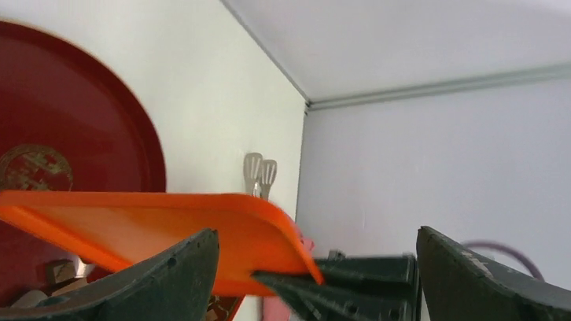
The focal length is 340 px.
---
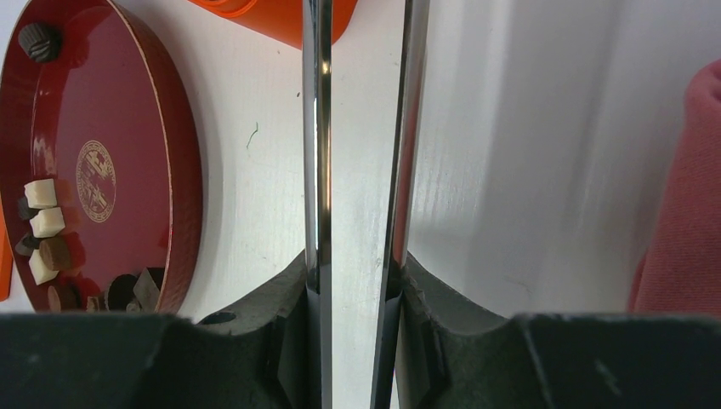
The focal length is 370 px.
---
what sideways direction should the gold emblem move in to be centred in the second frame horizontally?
Right.
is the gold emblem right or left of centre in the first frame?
Left.
